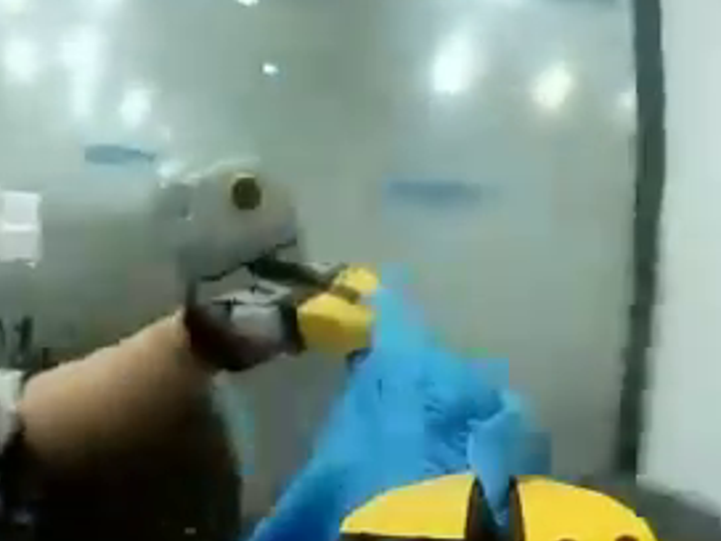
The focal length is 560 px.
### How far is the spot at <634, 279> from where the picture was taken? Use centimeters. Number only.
101.8

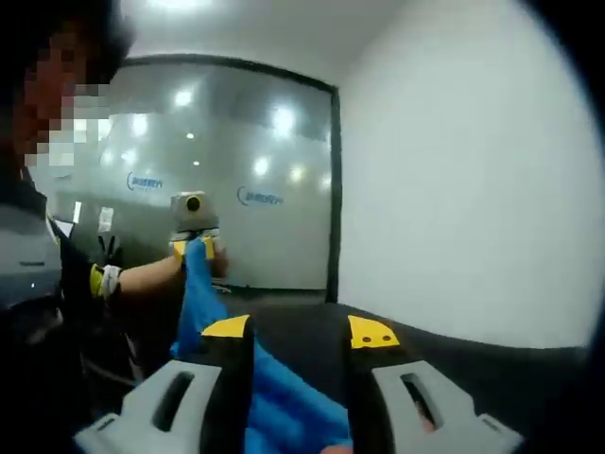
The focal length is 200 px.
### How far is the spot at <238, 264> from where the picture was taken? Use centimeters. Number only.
93.5

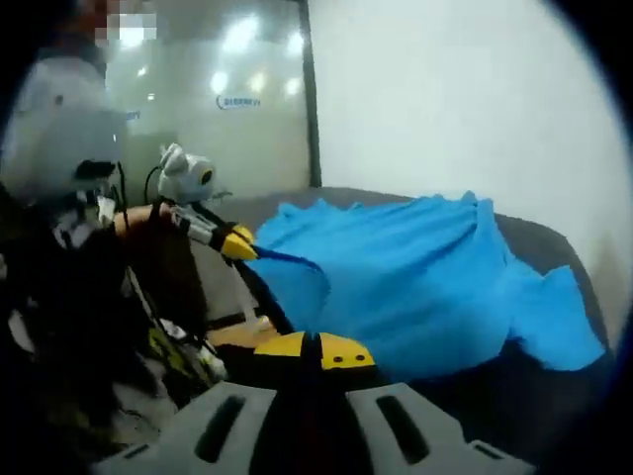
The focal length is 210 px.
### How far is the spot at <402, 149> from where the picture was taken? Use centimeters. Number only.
74.1

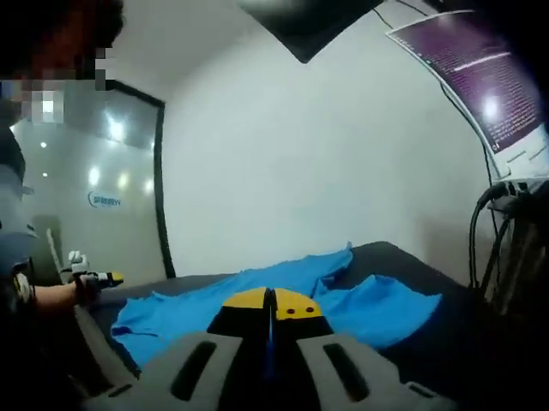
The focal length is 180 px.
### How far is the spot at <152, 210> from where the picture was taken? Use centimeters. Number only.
98.7

